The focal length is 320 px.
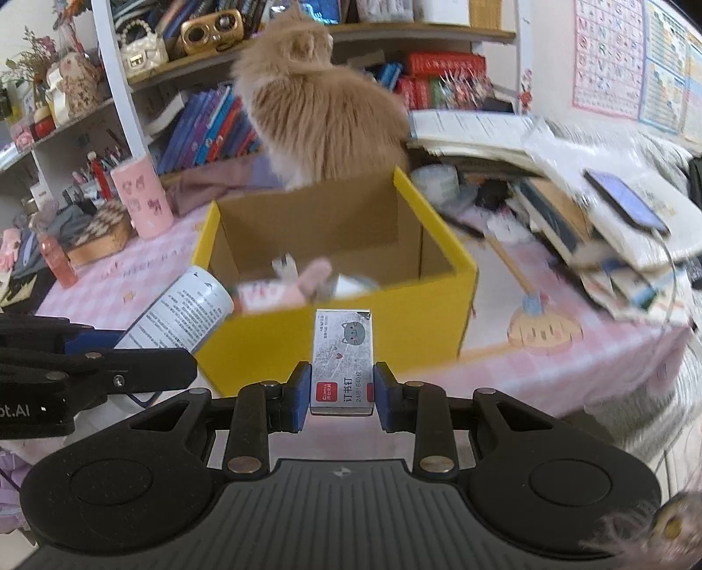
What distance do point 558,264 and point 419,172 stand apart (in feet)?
0.96

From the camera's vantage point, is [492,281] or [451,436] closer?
[451,436]

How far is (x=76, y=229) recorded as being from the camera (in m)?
0.61

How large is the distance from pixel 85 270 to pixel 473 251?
746 millimetres

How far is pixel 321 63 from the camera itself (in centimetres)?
44.9

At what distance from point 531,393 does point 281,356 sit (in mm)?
266

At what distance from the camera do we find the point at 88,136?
2.624ft

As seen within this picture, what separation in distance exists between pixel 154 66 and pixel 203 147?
0.869ft

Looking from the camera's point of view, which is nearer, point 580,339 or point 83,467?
point 83,467

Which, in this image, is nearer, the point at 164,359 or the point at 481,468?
the point at 481,468

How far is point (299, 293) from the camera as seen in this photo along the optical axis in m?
0.32

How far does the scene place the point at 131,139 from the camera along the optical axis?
60.5cm

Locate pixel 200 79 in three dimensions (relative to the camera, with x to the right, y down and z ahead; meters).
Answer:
(-0.397, -0.611, 0.737)

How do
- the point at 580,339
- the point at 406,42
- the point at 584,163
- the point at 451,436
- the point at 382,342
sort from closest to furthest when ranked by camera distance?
the point at 451,436
the point at 382,342
the point at 580,339
the point at 584,163
the point at 406,42

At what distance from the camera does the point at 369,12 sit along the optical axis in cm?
49.0

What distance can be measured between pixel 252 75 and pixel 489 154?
1.402 feet

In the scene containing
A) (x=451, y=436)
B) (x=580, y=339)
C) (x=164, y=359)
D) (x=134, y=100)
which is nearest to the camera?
(x=451, y=436)

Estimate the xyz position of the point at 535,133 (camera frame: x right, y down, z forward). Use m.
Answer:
(0.299, -0.240, 0.390)

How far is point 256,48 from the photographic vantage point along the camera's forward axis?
1.378 ft

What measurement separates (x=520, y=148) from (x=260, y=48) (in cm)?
47.7

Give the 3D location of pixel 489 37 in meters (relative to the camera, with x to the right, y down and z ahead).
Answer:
(0.366, -0.620, 0.554)

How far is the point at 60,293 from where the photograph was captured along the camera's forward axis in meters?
0.50

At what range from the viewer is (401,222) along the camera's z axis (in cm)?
42.7
